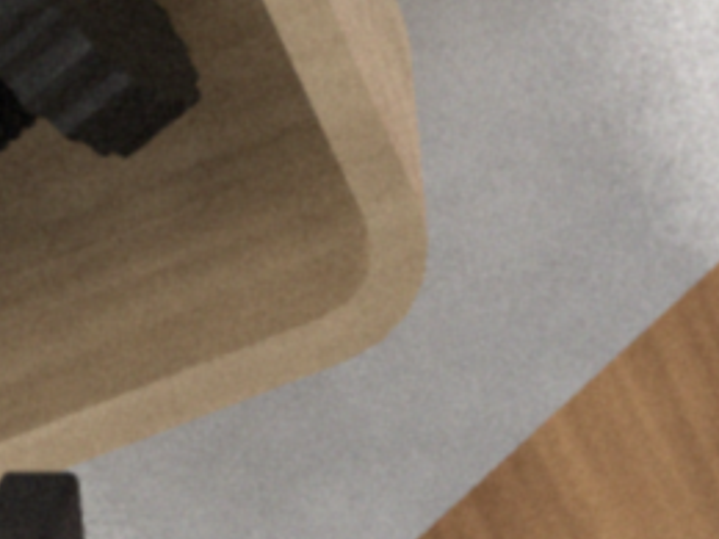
- How far back from the lens is point (x=76, y=286)?
[A] 7.2in [B] 11.6in
- A
- Work out how far point (x=479, y=51) is from the camera's viewpoint.
[A] 17.4in [B] 8.1in
- B
- Between point (x=551, y=468) and point (x=73, y=134), which is further from where the shot was taken?
[A] point (x=73, y=134) [B] point (x=551, y=468)
- B
- is the camera less than 6in away from point (x=206, y=117)
[A] No [B] Yes
- A
